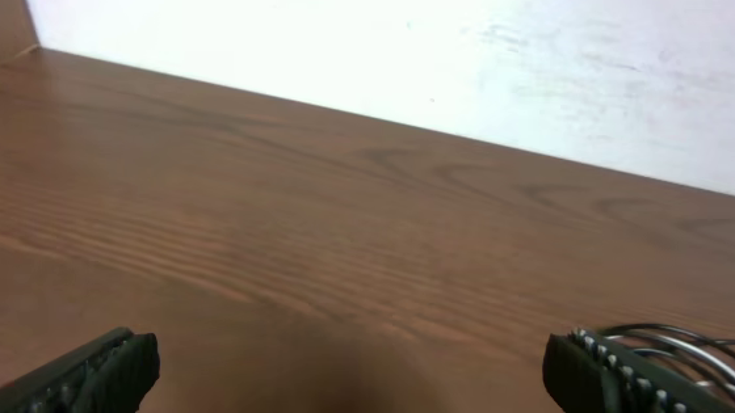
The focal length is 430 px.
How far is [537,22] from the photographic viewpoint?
0.511 meters

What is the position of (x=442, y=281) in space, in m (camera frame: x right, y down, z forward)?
(0.069, 0.069, 0.395)

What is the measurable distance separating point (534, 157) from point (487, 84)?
0.415 feet

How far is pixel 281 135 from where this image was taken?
53.5 cm

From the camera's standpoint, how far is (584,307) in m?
0.400

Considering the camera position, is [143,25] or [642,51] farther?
[143,25]

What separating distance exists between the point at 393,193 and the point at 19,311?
348 millimetres

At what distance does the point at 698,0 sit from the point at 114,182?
654 millimetres

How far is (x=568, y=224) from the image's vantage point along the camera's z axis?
19.53 inches

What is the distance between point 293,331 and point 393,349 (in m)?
0.078

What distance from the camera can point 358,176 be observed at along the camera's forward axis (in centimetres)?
49.8

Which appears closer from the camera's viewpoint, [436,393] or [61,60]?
[436,393]

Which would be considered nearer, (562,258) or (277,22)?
(562,258)

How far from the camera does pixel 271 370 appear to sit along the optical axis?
0.985 ft

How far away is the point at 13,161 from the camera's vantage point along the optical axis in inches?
16.34

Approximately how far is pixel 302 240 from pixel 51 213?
227 millimetres

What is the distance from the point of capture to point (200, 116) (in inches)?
21.18

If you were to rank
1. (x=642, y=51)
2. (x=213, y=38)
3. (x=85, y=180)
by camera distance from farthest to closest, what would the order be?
1. (x=213, y=38)
2. (x=642, y=51)
3. (x=85, y=180)

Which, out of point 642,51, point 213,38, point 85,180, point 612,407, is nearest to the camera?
point 612,407

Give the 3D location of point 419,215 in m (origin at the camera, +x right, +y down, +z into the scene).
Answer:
(0.055, 0.010, 0.461)

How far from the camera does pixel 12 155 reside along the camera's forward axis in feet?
1.388

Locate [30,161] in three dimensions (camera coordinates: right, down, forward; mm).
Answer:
(-344, -45, 419)
